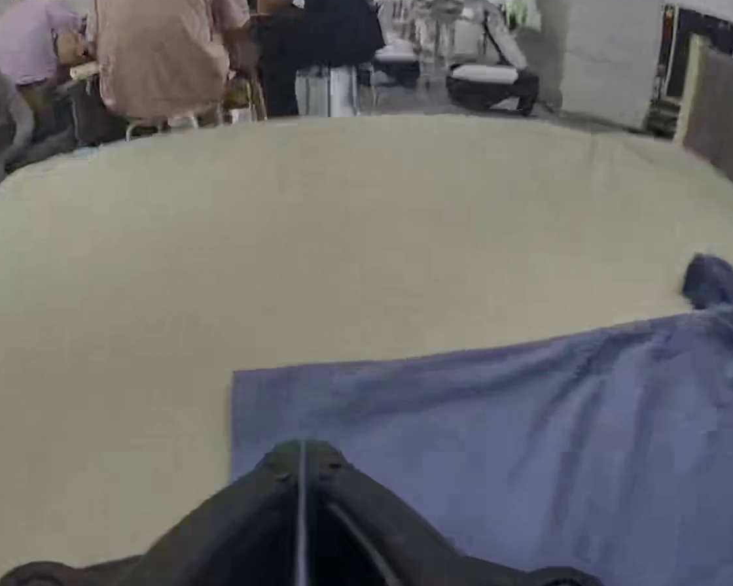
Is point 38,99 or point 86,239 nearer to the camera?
point 86,239

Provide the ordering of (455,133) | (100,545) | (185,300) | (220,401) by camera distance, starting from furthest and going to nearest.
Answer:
(455,133) > (185,300) > (220,401) > (100,545)

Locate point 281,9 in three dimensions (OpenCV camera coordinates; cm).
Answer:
(-31.1, -122.1, 126.6)

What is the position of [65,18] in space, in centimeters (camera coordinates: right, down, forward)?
(-105.7, -104.5, 80.3)

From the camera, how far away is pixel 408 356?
27.6 cm

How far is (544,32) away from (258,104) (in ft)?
8.675

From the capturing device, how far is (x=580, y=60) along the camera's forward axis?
2.355m

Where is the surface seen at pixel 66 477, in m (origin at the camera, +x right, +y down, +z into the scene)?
(-0.193, 0.128, 0.172)

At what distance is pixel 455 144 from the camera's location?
64.2 cm

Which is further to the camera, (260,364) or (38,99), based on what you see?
(38,99)

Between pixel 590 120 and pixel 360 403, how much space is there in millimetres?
3475

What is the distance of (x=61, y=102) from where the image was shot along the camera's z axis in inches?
36.14

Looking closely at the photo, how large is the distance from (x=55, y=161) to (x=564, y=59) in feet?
10.938

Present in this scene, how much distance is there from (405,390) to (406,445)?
0.042 m

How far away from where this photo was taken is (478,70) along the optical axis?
2414 mm

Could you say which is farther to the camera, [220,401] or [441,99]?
[441,99]

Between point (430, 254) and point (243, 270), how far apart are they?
18.8 centimetres

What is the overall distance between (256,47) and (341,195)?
1.267 metres

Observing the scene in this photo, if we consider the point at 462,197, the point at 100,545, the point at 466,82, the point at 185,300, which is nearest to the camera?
the point at 100,545

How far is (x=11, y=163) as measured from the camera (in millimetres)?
860

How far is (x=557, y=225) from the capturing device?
0.441m

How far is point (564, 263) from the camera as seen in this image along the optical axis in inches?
14.91

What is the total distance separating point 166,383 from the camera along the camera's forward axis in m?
0.241
